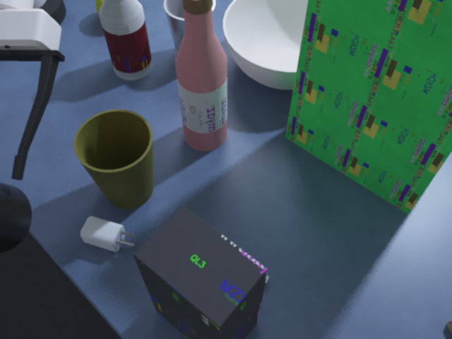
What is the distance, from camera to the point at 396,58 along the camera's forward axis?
449 mm

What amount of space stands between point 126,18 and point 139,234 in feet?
0.94

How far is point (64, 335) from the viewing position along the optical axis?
4.034ft

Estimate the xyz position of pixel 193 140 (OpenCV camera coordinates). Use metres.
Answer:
(-0.044, -0.038, 0.635)

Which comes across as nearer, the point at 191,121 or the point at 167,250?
the point at 167,250

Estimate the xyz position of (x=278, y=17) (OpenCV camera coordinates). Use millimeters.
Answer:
(83, -240, 750)

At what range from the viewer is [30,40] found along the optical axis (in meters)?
0.46

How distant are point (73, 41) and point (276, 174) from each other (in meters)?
0.40

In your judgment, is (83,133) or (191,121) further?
(191,121)

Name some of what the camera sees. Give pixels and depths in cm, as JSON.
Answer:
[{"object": "bottle", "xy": [202, 79], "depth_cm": 53.2}, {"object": "box", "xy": [201, 279], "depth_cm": 38.6}]

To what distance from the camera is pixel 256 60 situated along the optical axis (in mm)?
735

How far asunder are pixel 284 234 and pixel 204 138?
161mm

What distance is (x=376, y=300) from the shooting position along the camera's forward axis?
534 millimetres

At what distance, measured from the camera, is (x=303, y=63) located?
0.54 meters

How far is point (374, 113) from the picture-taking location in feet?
1.69

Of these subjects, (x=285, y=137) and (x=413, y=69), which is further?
(x=285, y=137)

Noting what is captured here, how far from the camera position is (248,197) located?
1.994ft

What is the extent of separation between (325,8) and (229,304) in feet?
0.96
